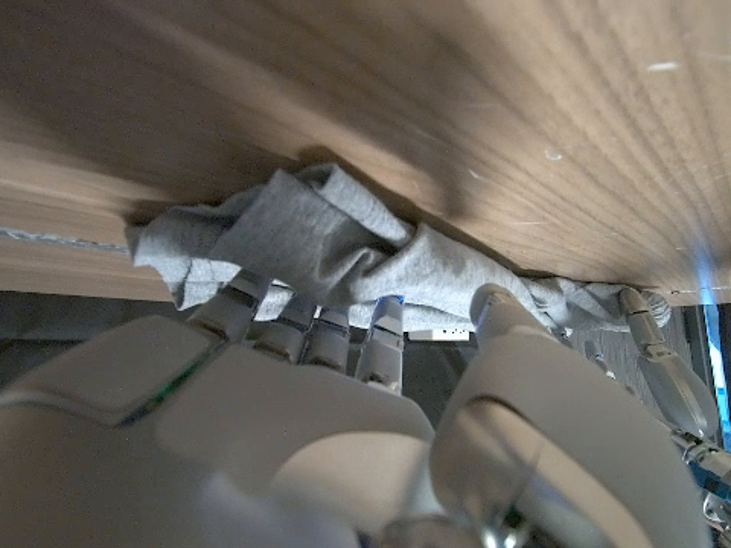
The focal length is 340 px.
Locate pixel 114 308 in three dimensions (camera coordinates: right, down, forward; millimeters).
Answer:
(-305, 39, 399)

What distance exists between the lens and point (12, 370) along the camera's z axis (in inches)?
13.23

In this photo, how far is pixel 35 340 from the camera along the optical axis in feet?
1.15

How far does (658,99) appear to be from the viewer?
79mm

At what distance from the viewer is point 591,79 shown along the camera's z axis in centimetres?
7.2

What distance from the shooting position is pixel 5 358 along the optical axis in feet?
1.10

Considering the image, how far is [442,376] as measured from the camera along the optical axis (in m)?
0.83

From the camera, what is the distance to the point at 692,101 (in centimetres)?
7.9

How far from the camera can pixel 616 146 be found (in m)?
0.10

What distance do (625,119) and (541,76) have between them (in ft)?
0.10

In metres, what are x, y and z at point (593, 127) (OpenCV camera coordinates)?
(0.058, -0.034, 0.089)

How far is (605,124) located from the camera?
0.287ft

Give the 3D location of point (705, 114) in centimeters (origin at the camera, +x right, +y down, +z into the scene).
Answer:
(8.1, -3.5, 8.4)
